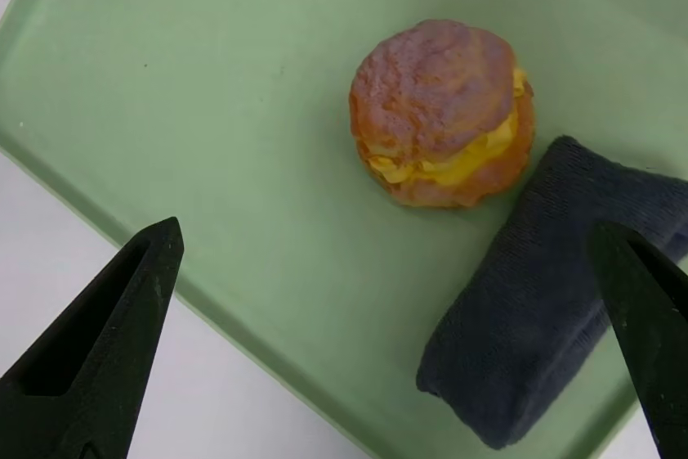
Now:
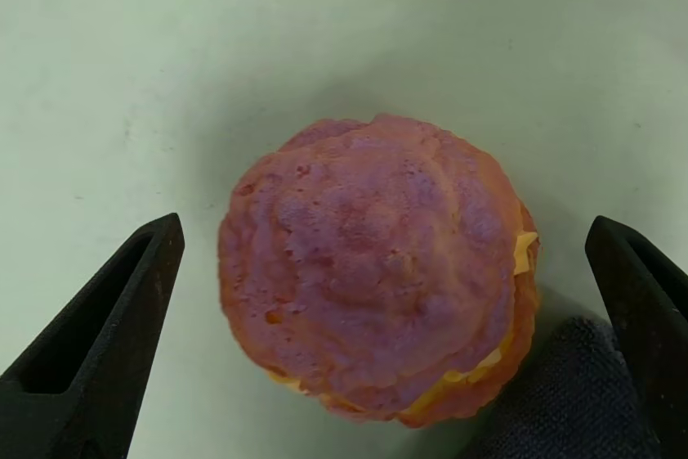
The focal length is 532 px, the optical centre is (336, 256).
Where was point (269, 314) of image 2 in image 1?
[384, 104]
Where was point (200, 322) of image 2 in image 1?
[322, 184]
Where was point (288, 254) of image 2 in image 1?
[396, 63]
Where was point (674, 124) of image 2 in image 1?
[612, 34]
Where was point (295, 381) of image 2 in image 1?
[396, 147]
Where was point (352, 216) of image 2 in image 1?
[428, 43]
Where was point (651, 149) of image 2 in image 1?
[601, 49]
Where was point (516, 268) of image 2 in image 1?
[514, 85]
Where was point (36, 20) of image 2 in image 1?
[232, 11]
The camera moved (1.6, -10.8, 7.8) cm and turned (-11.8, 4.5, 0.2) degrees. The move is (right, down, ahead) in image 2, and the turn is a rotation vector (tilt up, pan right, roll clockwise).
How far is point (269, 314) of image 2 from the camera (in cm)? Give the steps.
Match in image 1: (384, 104)
Lens distortion: small
Corrected for the turn = (384, 104) rotated by (11.8, -4.5, -0.2) degrees = (343, -23)
Shift in y = -23 - 314 = -337 px
Pixels from centre = -23 - 256 = -279 px
Depth = (focal length * move down - pixels from centre * move ahead) / shift = (532 * (-10.8) - (-279) * 7.8) / (-337) = (-5745.6 - (-2176.2)) / (-337) = -3569.4 / (-337) = 10.6 cm
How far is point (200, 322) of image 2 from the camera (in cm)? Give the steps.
Match in image 1: (322, 184)
Lens distortion: small
Corrected for the turn = (322, 184) rotated by (11.8, -4.5, -0.2) degrees = (278, 67)
Shift in y = 67 - 322 = -255 px
Pixels from centre = 67 - 256 = -189 px
Depth = (focal length * move down - pixels from centre * move ahead) / shift = (532 * (-10.8) - (-189) * 7.8) / (-255) = (-5745.6 - (-1474.2)) / (-255) = -4271.4 / (-255) = 16.8 cm
